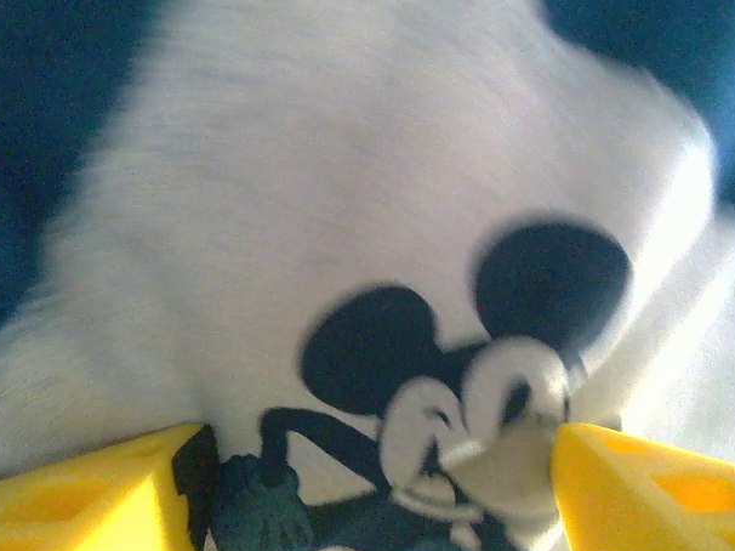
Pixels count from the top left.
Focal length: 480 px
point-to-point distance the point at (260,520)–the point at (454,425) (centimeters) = 4.1
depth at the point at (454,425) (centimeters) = 9.5
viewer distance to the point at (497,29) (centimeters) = 8.5
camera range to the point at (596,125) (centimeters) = 9.1
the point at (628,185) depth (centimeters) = 9.4
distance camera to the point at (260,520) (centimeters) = 9.1
